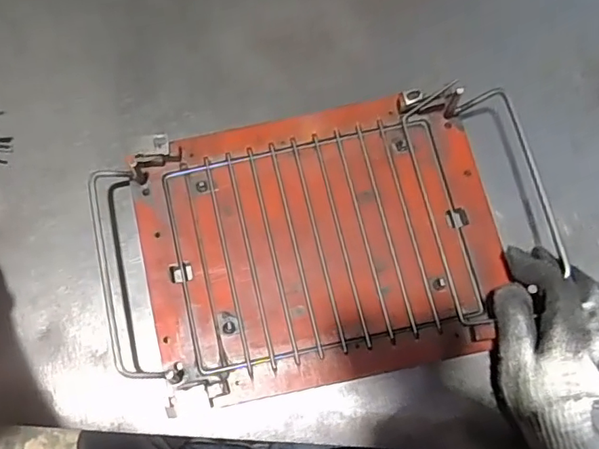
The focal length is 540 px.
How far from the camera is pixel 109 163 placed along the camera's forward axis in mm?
509

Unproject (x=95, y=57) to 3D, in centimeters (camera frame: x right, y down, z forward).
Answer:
(-20.5, -16.1, 56.1)

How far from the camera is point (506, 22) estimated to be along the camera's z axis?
1.939 feet

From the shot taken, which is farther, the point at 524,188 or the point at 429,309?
the point at 524,188

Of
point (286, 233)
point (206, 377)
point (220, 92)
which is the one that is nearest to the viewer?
point (206, 377)

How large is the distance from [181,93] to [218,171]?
10.0cm

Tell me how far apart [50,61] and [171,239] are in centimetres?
23.3

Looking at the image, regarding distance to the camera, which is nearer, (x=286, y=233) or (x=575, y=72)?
(x=286, y=233)

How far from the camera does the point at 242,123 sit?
51.8 cm

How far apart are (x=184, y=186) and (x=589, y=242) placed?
1.176 ft

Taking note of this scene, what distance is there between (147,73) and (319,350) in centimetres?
32.3

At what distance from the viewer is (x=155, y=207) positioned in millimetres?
488

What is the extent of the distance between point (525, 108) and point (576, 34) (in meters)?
0.086

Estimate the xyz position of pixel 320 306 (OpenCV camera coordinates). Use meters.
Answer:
(0.016, 0.071, 0.457)

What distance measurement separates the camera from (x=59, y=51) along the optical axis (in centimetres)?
56.2

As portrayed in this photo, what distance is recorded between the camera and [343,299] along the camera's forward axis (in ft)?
1.506

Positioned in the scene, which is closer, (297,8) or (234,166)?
(234,166)

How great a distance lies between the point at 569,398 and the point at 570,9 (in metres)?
0.387

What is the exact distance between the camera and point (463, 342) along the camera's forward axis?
450mm

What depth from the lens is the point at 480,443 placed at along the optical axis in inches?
17.18

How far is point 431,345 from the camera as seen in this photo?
0.449m

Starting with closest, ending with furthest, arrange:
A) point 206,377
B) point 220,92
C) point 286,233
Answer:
point 206,377, point 286,233, point 220,92

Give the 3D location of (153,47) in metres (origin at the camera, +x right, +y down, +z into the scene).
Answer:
(-0.149, -0.173, 0.571)
